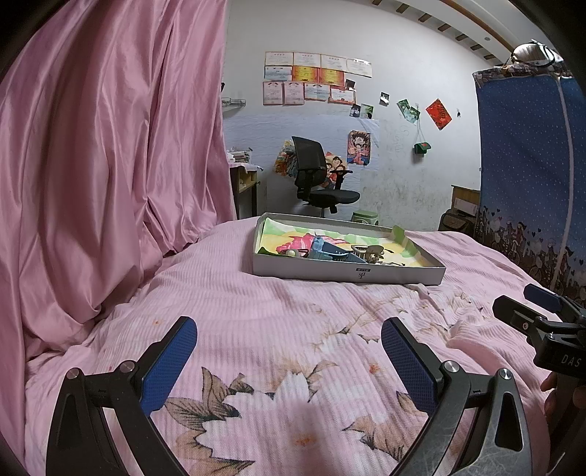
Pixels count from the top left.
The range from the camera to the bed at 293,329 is 20 cm.
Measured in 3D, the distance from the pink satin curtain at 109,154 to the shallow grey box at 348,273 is 47 cm.
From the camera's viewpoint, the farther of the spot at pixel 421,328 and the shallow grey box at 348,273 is the shallow grey box at 348,273.
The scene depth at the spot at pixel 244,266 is 34 cm.
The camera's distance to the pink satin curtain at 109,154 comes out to 28 cm.
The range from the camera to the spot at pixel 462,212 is 139 cm.
